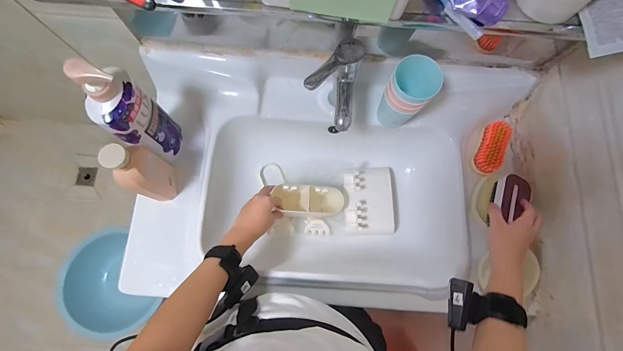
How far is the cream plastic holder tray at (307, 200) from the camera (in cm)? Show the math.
Edge pixels: (270, 195), (345, 201)
True size across the view ~ 16.9 cm
Size in the image = sqrt((345 - 270)**2 + (201 - 195)**2) = 75 px
Focal length ~ 280 px
Distance from the camera = focal length * true size / size in the image = 280 * 16.9 / 75 = 63.1 cm
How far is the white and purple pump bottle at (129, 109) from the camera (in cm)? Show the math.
Edge pixels: (68, 59), (174, 159)
True size across the view ~ 23.6 cm
Size in the image = sqrt((174 - 68)**2 + (159 - 59)**2) = 146 px
Distance from the camera = focal length * true size / size in the image = 280 * 23.6 / 146 = 45.3 cm
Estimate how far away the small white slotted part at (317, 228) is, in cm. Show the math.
Edge pixels: (304, 228), (330, 230)
True size across the view ~ 5.8 cm
Size in the image = sqrt((330 - 304)**2 + (230 - 228)**2) = 26 px
Distance from the camera = focal length * true size / size in the image = 280 * 5.8 / 26 = 62.5 cm
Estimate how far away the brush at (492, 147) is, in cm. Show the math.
Edge pixels: (502, 120), (482, 175)
True size across the view ~ 12.3 cm
Size in the image = sqrt((502 - 482)**2 + (175 - 120)**2) = 59 px
Distance from the camera = focal length * true size / size in the image = 280 * 12.3 / 59 = 58.4 cm
